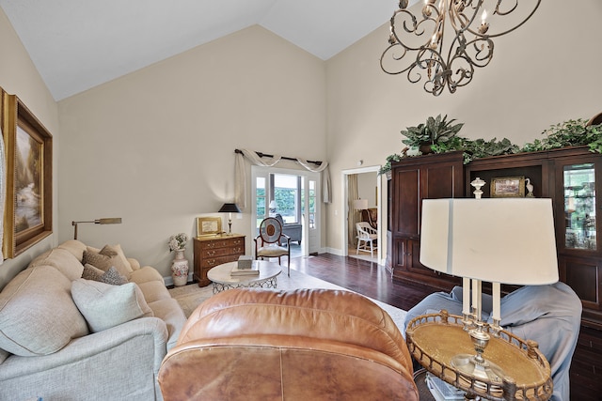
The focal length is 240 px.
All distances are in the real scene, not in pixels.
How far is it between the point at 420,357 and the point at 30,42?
130 inches

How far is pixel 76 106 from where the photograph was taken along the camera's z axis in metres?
3.17

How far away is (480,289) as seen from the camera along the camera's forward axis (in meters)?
1.06

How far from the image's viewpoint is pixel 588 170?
260 centimetres

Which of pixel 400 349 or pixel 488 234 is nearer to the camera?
pixel 400 349

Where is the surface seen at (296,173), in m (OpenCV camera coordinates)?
(-0.10, -0.64, 5.63)

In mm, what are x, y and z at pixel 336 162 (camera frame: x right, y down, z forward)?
(889, -948, 6004)

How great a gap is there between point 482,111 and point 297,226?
4744mm

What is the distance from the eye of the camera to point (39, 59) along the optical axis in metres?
2.06

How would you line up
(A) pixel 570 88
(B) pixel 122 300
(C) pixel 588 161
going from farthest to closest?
(A) pixel 570 88 → (C) pixel 588 161 → (B) pixel 122 300

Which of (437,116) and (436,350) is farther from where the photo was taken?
(437,116)

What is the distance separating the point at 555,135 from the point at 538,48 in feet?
5.10

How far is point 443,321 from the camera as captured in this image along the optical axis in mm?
1371

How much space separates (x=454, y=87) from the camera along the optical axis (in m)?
2.24

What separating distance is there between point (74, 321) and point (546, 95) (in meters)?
5.49

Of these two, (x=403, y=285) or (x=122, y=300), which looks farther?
(x=403, y=285)

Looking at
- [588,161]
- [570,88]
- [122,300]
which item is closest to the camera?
[122,300]

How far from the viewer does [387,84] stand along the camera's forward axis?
4922 mm

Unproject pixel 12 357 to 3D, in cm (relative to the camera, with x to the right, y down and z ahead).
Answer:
(-143, 78, 118)

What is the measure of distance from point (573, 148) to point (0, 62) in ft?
16.3

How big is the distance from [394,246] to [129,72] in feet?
16.3

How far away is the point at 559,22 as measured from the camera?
3.21 m

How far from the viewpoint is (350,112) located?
5652 mm
